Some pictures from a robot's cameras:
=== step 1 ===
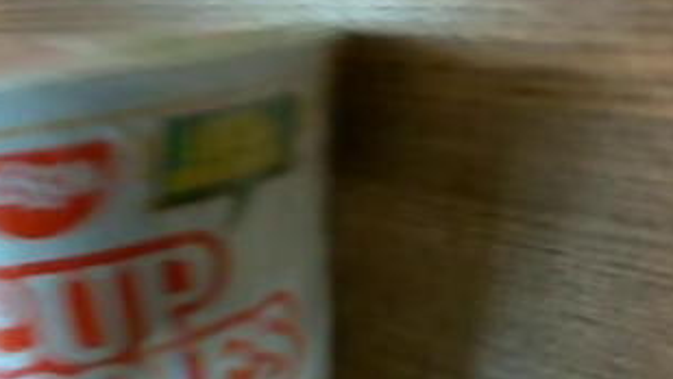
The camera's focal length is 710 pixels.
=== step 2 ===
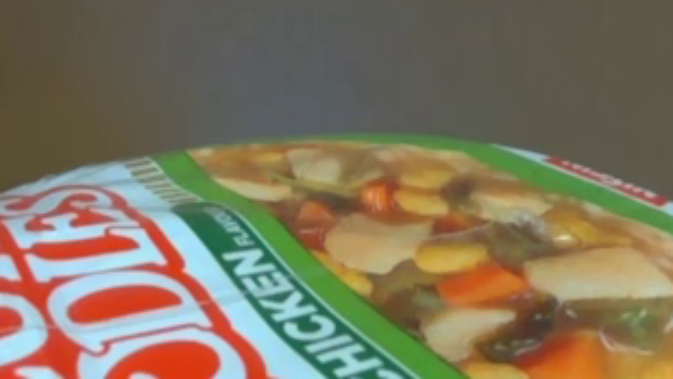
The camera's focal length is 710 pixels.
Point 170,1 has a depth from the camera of 0.192 meters.
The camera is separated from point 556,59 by 0.186 meters.
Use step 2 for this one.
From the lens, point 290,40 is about 0.194 meters away.
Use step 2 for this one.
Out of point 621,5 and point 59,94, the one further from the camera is point 59,94.
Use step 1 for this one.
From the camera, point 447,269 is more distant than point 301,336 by 0.022 meters.
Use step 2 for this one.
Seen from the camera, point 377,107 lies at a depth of 0.203 meters.
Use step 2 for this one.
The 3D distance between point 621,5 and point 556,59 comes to 0.020 meters.
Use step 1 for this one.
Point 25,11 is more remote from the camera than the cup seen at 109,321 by 0.108 meters.
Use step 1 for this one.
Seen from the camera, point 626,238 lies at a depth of 0.124 meters.
